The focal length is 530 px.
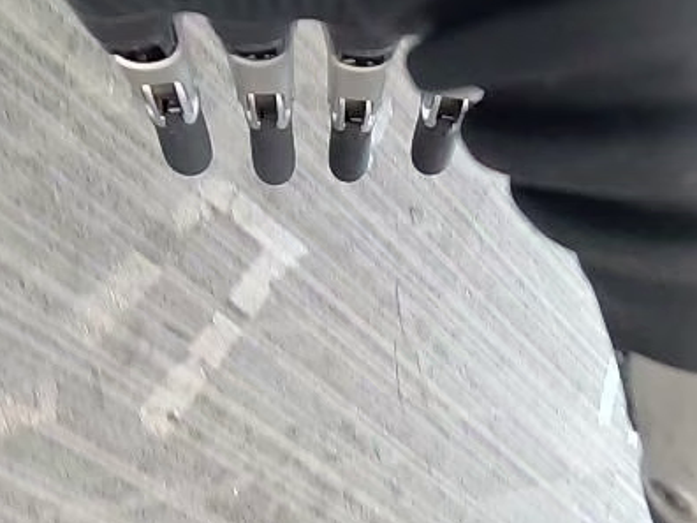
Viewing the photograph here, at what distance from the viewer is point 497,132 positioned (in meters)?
0.063

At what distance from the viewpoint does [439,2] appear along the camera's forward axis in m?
0.055

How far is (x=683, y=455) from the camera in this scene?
0.252 feet

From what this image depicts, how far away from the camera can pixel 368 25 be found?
64 mm

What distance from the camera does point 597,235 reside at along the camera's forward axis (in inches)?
2.38

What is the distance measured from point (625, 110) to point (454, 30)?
20mm

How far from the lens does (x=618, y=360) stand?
0.255ft

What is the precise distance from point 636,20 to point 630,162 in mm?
14

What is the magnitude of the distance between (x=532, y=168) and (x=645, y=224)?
0.046ft

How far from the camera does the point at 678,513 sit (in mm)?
85

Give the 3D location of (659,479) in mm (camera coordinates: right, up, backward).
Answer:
(50, -35, -85)

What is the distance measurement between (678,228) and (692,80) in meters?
0.016

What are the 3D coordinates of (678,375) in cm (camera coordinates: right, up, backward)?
(4.3, -1.5, -6.8)

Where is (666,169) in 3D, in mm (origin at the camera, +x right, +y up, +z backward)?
(31, 9, -50)

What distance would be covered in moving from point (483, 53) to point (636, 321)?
0.129 ft

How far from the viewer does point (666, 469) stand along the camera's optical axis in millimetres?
82

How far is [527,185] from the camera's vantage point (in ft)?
0.223
